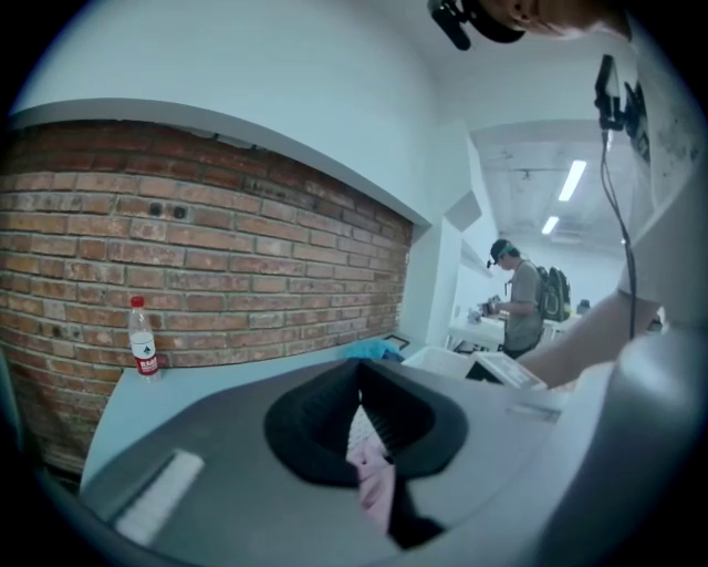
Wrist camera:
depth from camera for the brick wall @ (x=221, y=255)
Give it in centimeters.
The camera is 39.3 cm from the brick wall @ (x=221, y=255).
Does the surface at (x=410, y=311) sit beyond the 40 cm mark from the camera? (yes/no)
Yes
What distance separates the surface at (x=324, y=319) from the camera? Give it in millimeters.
Looks like 654 mm.
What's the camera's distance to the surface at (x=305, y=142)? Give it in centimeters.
Its depth is about 36.9 cm.
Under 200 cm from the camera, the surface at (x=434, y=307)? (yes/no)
Yes
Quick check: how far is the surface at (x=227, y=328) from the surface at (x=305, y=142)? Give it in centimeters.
About 58.0 cm.
